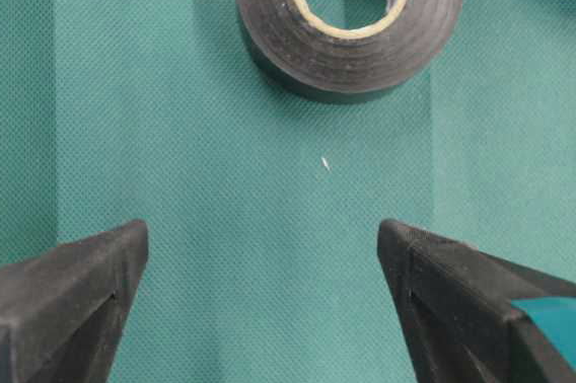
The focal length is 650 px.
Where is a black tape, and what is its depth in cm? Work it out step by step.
Pixel: (325, 67)
Edges: (244, 37), (448, 37)
Size in the image = 448 - 244 = 204 px
Physical size ≈ 6.3 cm
Depth = focal length · physical size / size in the image = 650 · 6.3 / 204 = 20.1 cm
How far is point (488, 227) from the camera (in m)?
0.21
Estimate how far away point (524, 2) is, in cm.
21.8
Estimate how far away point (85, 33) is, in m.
0.21
